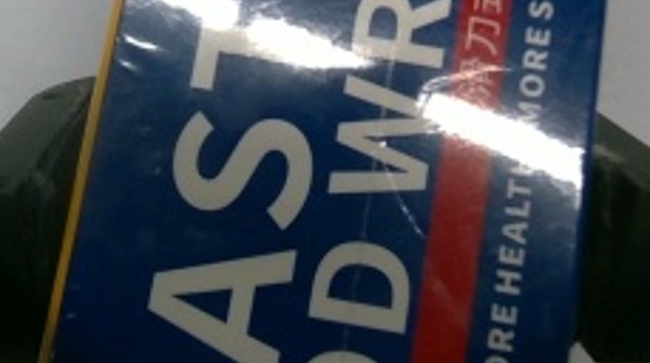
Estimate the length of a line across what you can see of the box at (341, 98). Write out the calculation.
True span ≈ 4.5 cm
Edges: (104, 75), (592, 123)
Span in pixels = √((592 − 104)² + (123 − 75)²) = 490 px
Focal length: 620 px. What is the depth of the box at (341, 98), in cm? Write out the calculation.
Depth = focal length × true span / span in pixels = 620 × 4.5 / 490 = 5.7 cm
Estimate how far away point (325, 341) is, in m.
0.05
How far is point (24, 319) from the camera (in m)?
0.07
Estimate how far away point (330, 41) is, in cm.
5.7
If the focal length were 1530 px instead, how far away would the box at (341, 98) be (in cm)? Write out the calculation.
Depth = focal length × true span / span in pixels = 1530 × 4.5 / 490 = 14.1 cm
